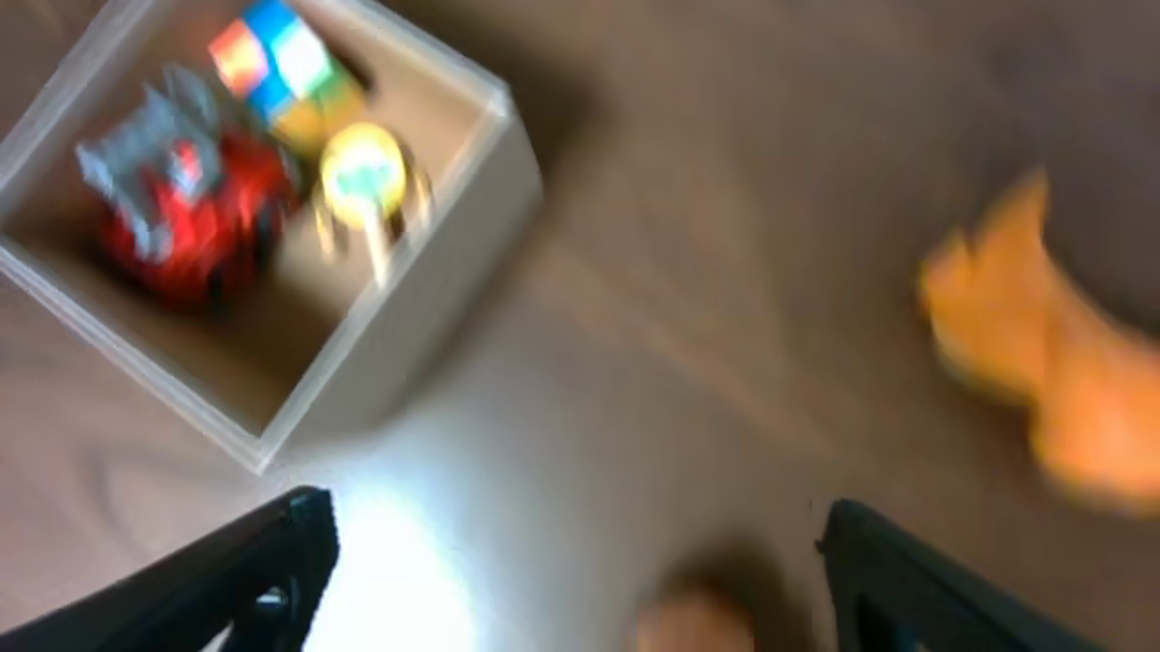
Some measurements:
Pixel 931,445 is 0 mm above the table.
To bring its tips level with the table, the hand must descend 238 mm.
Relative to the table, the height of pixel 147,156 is 91 mm.
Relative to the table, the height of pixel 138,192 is 85 mm.
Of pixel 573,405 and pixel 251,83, pixel 251,83 is higher.
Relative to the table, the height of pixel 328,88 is 41 mm.
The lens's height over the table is 336 mm.
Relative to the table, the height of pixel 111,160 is 100 mm.
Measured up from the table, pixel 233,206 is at 52 mm.
